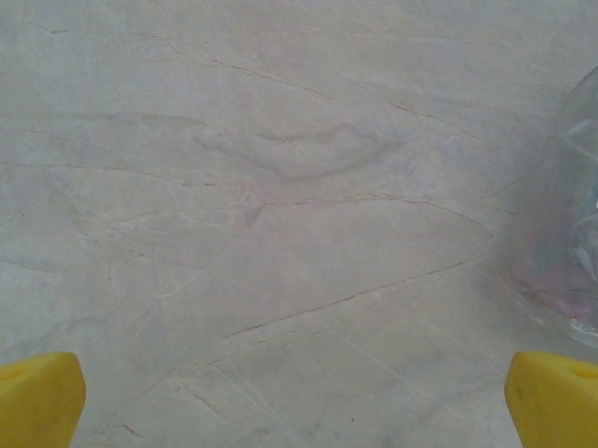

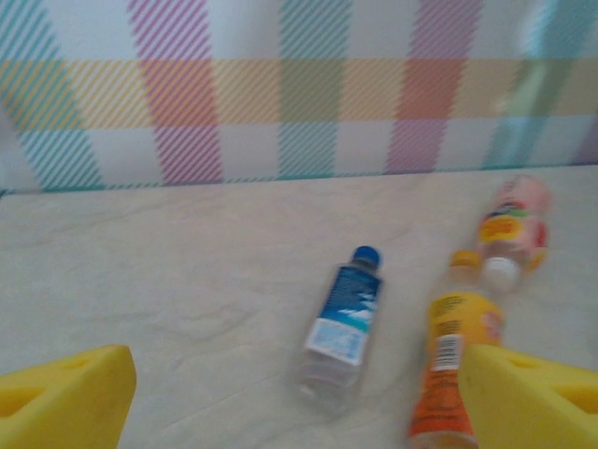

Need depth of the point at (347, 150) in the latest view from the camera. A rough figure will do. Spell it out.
fifty-seven centimetres
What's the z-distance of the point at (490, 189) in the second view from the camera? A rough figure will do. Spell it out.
fifty-five centimetres
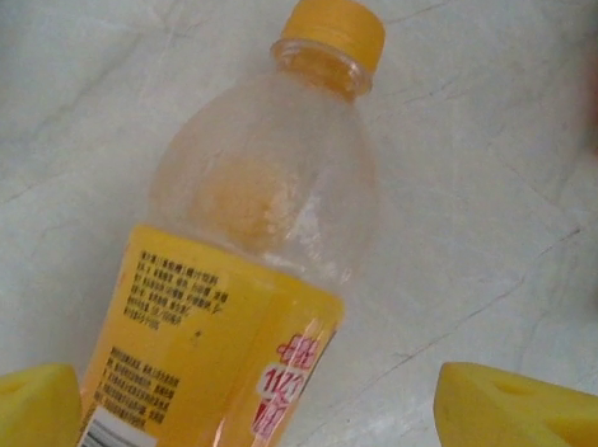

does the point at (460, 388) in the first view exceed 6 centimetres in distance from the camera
yes
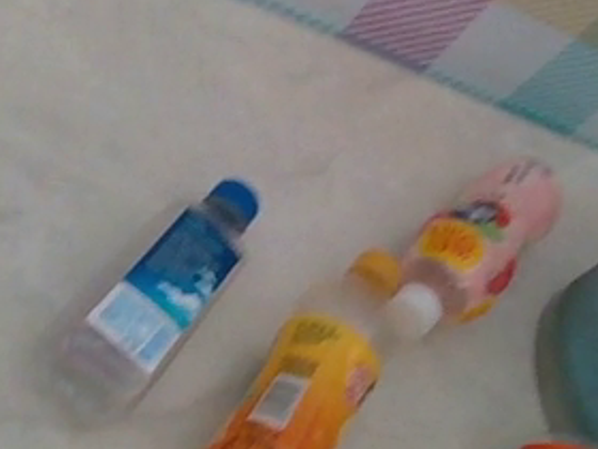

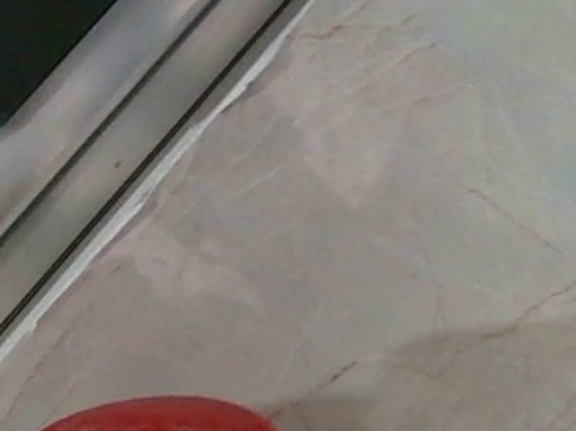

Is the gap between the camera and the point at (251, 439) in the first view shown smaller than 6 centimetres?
no
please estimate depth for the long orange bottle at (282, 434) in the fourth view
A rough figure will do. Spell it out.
forty-one centimetres
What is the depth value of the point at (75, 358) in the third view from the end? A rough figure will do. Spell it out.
sixteen centimetres
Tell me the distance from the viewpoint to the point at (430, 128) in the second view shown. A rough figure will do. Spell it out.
fifty-seven centimetres
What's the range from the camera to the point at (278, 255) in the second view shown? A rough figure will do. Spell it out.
forty-two centimetres
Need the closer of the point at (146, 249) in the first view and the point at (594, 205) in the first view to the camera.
the point at (594, 205) in the first view
